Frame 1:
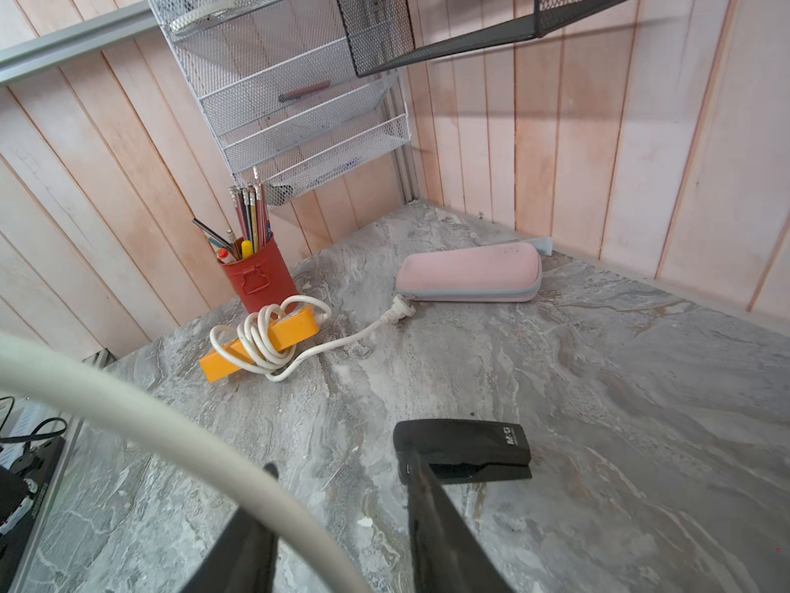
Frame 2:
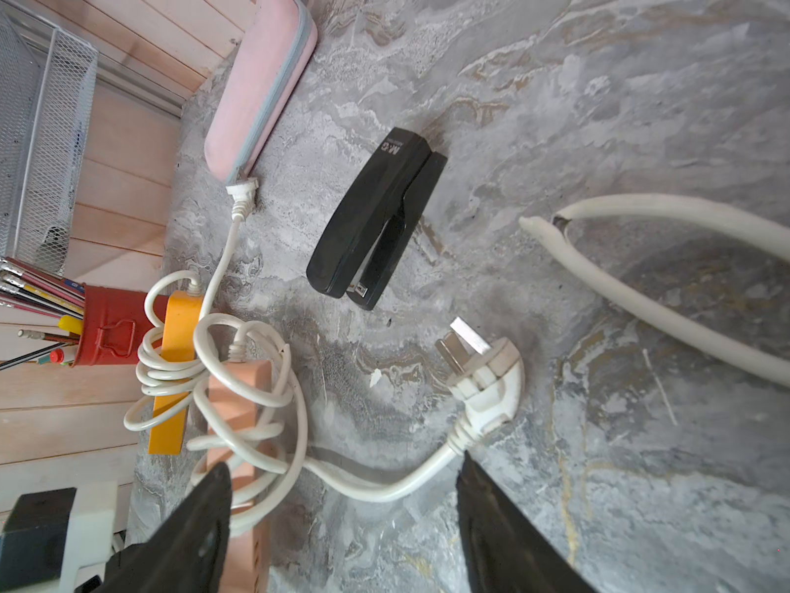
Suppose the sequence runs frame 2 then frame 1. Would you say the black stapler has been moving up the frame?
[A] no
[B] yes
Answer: A
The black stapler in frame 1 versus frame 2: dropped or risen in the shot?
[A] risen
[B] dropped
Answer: B
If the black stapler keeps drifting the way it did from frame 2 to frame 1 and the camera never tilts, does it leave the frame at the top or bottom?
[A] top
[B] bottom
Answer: B
